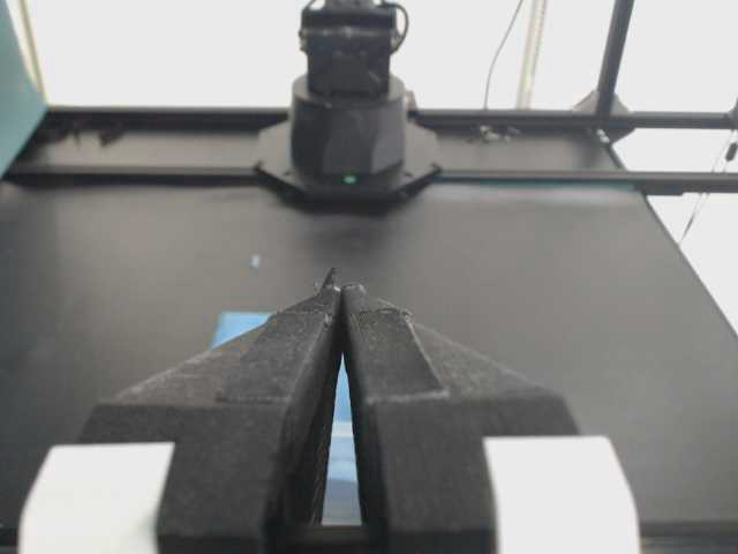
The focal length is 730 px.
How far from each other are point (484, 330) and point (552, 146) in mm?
373

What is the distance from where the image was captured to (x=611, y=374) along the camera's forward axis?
0.476 metres

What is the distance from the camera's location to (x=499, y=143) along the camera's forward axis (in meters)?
0.816

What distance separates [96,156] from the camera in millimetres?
766

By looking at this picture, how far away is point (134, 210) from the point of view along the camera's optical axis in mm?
675

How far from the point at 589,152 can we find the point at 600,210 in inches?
5.33

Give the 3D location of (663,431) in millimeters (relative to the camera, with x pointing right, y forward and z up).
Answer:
(181, 431, -94)

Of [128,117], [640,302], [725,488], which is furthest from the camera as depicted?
[128,117]

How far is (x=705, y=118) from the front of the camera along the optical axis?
2.875 ft

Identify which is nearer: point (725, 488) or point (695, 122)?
point (725, 488)

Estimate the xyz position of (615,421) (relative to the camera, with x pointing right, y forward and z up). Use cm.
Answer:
(15.5, 43.7, -8.9)

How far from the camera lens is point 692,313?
53.9 centimetres

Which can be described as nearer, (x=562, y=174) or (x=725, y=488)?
(x=725, y=488)

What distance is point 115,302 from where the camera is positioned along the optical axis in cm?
54.3

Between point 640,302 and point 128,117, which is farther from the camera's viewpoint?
point 128,117

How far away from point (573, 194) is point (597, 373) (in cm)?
28.3

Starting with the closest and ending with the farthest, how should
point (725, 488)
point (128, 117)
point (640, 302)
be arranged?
point (725, 488)
point (640, 302)
point (128, 117)

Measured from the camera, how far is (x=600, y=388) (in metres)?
0.464

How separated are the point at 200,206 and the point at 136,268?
11.9 cm

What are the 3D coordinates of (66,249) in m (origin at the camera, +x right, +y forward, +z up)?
(-0.241, 0.610, 0.019)

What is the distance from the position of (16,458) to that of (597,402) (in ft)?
1.131

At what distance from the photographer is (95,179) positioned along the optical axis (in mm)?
727

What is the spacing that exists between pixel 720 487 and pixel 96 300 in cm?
43.0
